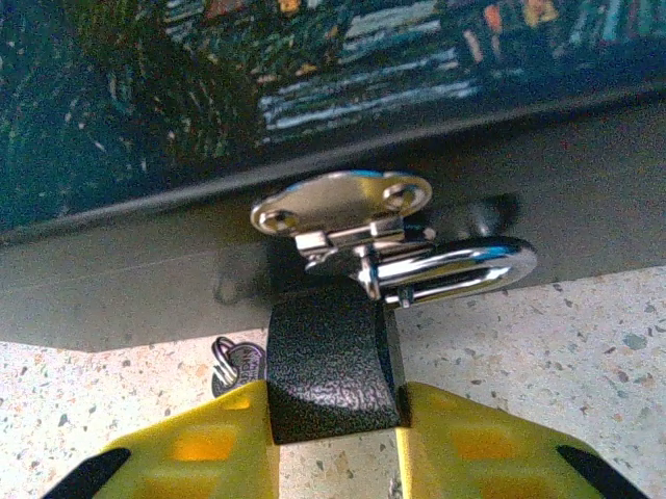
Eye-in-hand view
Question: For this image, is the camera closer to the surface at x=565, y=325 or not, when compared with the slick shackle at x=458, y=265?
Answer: no

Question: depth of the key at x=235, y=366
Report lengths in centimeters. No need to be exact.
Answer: 13 centimeters

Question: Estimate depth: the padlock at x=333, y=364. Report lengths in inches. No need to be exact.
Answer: 3 inches

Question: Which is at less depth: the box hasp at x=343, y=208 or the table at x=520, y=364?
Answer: the box hasp

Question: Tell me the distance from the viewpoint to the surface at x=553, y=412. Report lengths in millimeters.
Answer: 105 millimeters

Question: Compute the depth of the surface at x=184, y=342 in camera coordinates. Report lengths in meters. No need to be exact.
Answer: 0.14 meters

